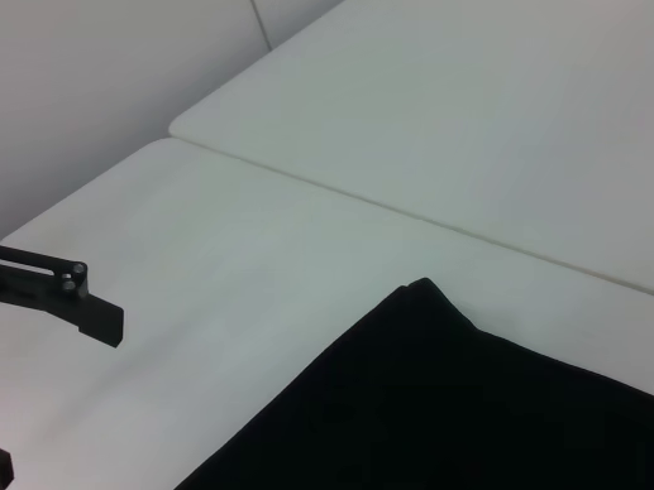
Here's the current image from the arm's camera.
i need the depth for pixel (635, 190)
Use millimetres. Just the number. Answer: 497
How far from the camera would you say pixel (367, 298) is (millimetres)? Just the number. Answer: 500
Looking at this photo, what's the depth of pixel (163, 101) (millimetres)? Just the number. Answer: 877
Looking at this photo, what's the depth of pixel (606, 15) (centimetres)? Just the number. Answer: 69.2
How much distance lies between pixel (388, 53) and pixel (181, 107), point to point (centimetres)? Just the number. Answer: 25.5
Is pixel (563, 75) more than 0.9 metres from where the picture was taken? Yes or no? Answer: No
